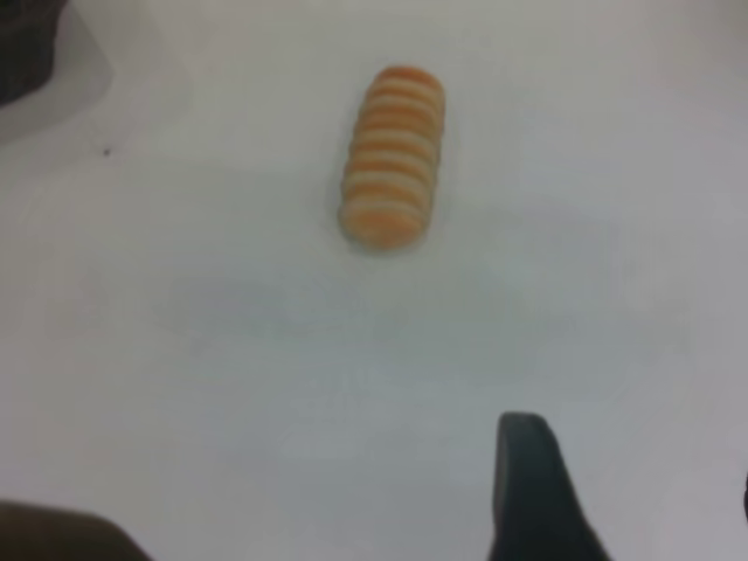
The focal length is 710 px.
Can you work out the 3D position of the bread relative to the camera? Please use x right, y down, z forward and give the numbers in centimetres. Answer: (1.9, -9.4, 47.6)
